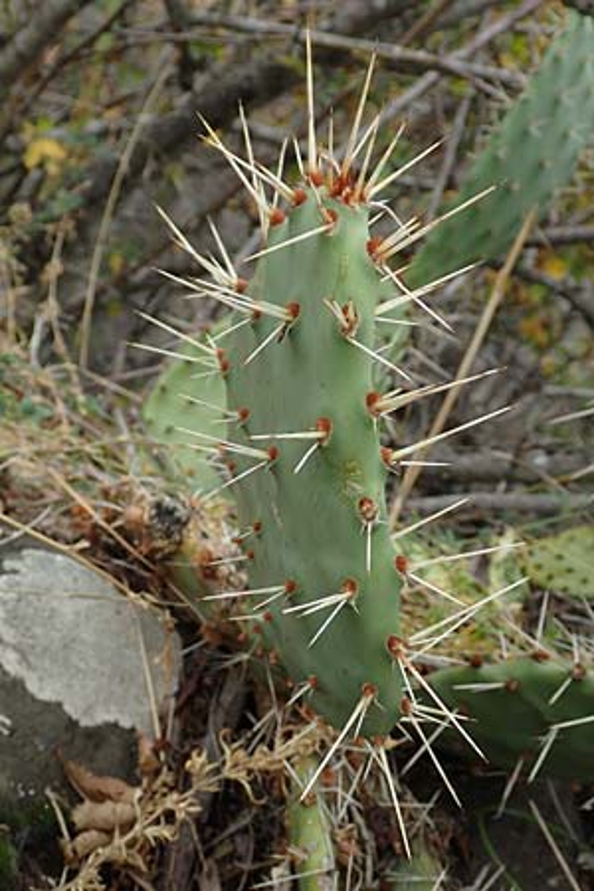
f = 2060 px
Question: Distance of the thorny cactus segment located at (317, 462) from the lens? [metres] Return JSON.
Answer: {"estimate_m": 0.724}

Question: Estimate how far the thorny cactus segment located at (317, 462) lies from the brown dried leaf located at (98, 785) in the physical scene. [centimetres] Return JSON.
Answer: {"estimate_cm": 20.3}

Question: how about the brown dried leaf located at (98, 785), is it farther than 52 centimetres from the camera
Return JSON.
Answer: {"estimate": true}

